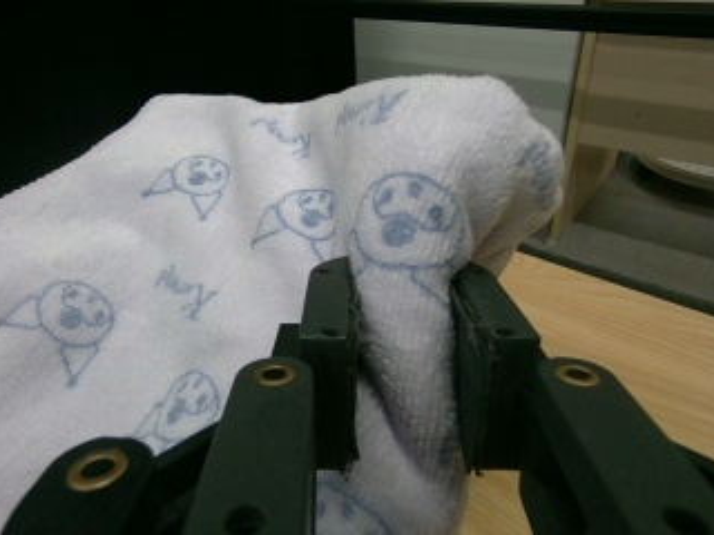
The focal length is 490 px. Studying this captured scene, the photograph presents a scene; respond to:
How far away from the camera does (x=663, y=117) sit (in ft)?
3.82

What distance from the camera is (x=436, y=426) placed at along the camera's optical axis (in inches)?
3.36

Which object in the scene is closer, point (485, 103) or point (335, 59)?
point (485, 103)

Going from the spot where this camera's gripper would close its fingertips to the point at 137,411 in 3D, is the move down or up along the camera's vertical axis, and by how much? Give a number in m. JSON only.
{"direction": "down", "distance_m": 0.022}

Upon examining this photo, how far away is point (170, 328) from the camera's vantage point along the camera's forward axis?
108 mm

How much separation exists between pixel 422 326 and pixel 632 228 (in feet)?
5.43

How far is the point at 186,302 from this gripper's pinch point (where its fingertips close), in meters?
0.05

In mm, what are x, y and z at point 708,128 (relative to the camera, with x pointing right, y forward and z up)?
(817, 1123, 324)

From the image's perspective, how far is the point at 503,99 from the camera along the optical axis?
0.305ft

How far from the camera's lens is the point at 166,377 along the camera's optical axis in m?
0.10

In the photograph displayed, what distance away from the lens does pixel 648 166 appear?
5.494 feet

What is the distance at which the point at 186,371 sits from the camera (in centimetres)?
9.8

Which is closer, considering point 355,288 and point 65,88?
point 355,288

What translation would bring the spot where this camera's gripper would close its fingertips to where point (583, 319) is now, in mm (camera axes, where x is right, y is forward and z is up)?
(181, 293, -37)

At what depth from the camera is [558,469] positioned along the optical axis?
0.216 feet

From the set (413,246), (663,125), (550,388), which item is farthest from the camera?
(663,125)

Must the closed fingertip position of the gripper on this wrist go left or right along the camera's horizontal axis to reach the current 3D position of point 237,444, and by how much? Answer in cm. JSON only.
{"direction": "left", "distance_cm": 2.2}

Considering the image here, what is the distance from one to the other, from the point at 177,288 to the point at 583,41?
1.33 m

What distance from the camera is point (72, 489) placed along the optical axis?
53 mm

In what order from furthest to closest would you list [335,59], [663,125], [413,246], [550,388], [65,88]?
1. [335,59]
2. [663,125]
3. [65,88]
4. [413,246]
5. [550,388]

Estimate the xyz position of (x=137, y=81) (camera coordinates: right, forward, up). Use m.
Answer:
(-0.449, 0.984, 0.381)

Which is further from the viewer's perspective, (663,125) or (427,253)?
(663,125)

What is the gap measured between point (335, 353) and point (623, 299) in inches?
16.53

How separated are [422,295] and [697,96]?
133.4cm

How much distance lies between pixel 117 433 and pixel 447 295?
70mm

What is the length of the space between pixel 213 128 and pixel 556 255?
141.9cm

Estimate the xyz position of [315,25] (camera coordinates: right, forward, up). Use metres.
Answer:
(-0.109, 1.278, 0.641)
